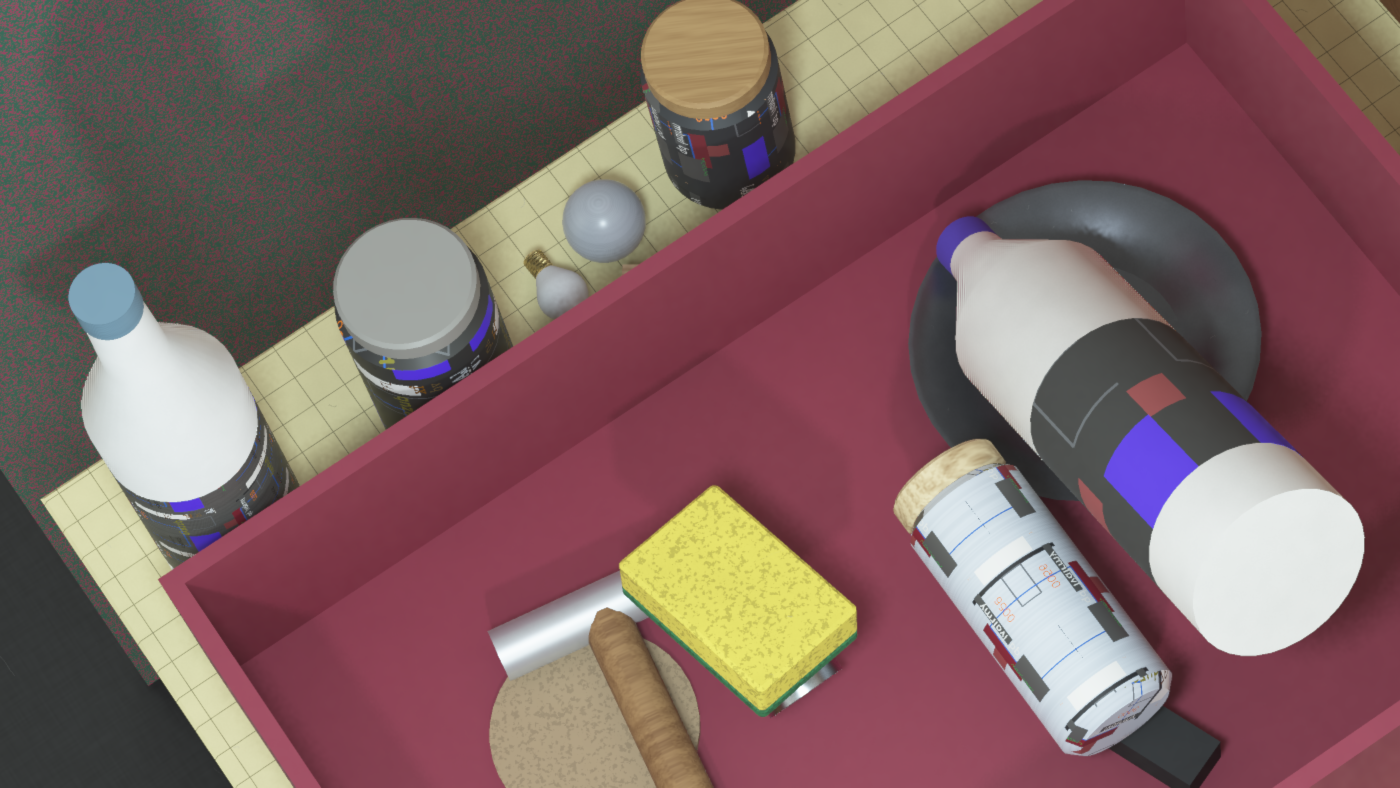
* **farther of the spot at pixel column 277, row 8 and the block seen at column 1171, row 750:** The spot at pixel column 277, row 8.
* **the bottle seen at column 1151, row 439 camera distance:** 7 ft.
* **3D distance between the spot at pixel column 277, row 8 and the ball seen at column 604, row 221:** 1 ft.
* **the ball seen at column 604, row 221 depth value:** 7 ft.
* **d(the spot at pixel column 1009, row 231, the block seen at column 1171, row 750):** 1 ft.
